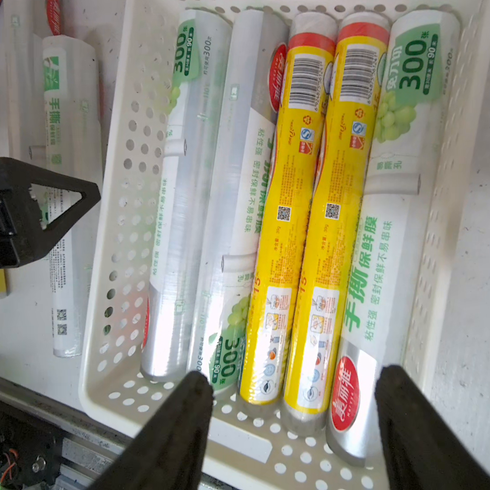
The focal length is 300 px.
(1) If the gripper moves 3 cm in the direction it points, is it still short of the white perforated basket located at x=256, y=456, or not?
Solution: yes
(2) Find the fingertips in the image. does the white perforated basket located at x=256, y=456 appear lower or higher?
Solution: lower
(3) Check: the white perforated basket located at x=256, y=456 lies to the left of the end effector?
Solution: yes
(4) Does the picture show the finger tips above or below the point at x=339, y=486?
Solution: above
